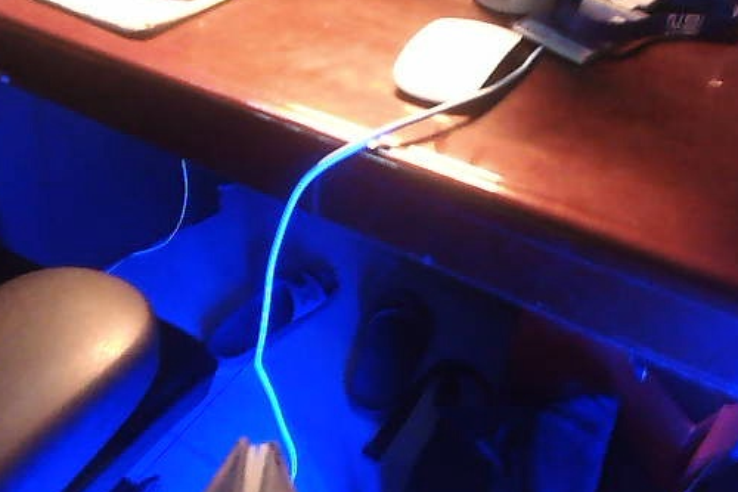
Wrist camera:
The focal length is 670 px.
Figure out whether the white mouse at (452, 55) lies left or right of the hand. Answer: Right
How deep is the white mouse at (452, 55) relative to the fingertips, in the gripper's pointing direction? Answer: Around 35.6 centimeters
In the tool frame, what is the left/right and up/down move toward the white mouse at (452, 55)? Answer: Right 9.0 centimeters; down 5.8 centimeters
